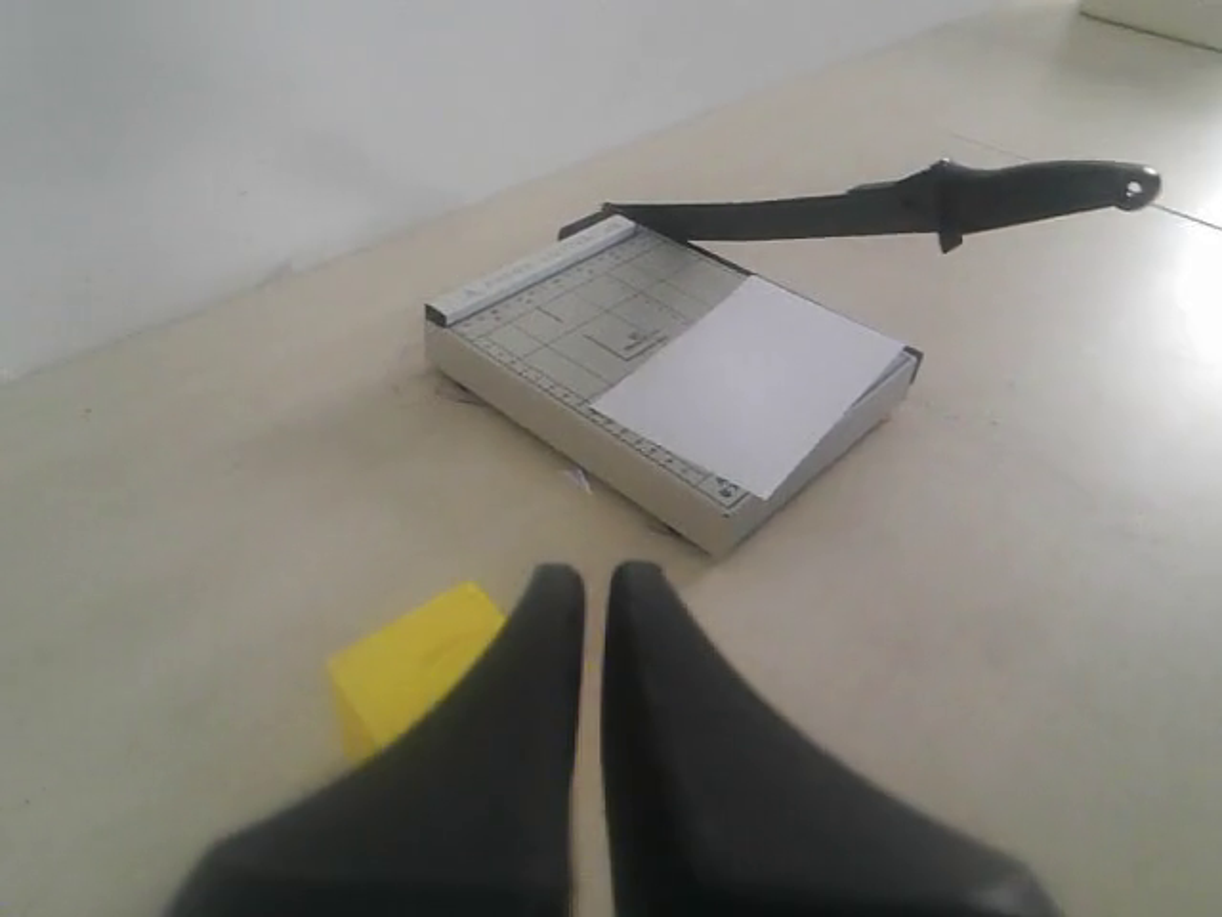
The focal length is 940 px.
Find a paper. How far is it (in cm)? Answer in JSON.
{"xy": [745, 392], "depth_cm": 49.1}
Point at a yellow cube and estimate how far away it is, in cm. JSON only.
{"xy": [388, 679], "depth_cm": 33.2}
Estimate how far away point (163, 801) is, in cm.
36.0
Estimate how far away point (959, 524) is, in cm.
46.8
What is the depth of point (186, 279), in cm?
59.0
